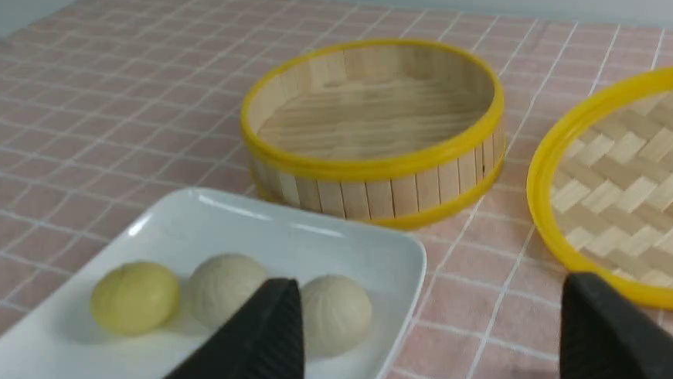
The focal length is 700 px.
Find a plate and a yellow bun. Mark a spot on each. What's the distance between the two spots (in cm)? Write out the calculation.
Plate: pixel (58, 366), depth ≈ 44.8 cm
Yellow bun: pixel (137, 292), depth ≈ 45.4 cm
Difference in the image plane ≈ 6.5 cm
Depth difference = 45.4 − 44.8 = 0.6 cm
Distance = √(difference in the image plane² + depth difference²) = √(6.5² + 0.6²) = 6.5 cm
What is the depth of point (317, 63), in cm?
68.5
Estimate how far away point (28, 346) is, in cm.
45.5
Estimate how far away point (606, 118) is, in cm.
58.0
